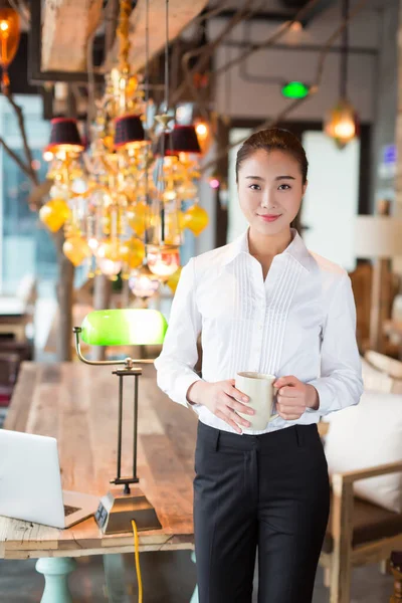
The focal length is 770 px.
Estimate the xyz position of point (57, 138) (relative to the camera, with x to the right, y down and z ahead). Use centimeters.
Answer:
(-63, -72, 339)

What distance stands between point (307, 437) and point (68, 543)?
0.72 m

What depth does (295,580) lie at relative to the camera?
1642 mm

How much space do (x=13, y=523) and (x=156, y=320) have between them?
0.66 m

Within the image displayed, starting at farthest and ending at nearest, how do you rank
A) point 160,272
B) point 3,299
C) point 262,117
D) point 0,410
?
point 262,117 > point 3,299 > point 0,410 > point 160,272

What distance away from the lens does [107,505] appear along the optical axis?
6.66ft

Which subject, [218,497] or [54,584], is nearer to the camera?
[218,497]

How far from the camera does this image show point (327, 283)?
5.48 feet

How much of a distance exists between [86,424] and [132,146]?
115 centimetres

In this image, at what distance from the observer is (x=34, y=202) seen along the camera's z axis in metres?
4.91

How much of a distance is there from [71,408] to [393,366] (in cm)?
150

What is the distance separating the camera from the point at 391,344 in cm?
732

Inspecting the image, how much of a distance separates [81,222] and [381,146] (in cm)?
730

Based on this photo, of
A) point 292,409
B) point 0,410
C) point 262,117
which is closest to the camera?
point 292,409

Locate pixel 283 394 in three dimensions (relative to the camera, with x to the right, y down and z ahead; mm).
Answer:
(165, 185, 1540)

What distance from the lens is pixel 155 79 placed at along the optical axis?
13.9ft

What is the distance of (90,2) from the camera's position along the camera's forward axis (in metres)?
2.74

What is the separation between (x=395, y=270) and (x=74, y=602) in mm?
4899

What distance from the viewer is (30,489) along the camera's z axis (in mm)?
1971

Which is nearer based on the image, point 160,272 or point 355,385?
point 355,385

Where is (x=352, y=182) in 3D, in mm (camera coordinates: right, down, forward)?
(2071, -1631, 10594)

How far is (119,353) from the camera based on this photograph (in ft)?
20.5
